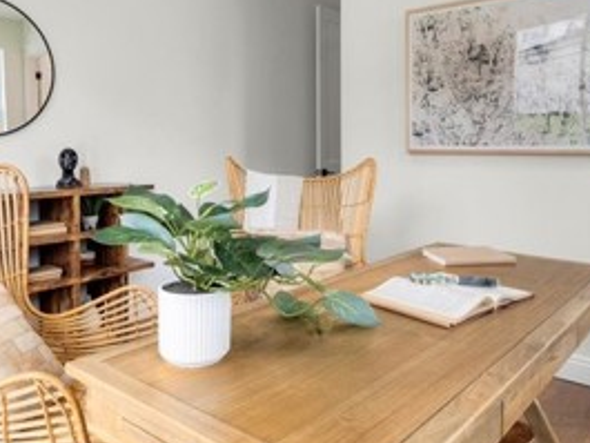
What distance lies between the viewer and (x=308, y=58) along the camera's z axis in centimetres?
464

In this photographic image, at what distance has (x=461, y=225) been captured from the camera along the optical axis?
9.82ft

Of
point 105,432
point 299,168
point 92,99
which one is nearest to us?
point 105,432

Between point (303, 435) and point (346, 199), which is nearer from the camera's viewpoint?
point (303, 435)

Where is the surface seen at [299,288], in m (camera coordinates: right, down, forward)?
(0.01, 0.18, 1.58)

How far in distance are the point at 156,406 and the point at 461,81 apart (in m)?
2.48

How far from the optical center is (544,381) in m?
1.22

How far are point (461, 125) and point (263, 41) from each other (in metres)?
1.94

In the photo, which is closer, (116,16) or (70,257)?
(70,257)

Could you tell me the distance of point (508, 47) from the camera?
2711 mm

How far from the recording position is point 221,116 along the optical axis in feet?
13.0

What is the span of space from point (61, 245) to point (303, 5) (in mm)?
2975

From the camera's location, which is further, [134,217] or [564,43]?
[564,43]

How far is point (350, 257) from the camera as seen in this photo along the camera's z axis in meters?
2.67

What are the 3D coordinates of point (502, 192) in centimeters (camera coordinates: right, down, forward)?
(104, -17, 285)

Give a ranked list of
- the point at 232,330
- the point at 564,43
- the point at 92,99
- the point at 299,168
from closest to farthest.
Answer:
the point at 232,330 → the point at 564,43 → the point at 92,99 → the point at 299,168

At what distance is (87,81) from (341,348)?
257 cm

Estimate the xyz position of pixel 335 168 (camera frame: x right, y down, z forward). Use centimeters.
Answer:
(35, -52, 503)

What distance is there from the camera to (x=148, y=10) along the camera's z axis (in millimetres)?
3360

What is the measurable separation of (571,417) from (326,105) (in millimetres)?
3158

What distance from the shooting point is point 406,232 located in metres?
3.19

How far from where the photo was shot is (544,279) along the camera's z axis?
5.75 ft

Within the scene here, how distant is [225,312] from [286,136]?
11.7 feet
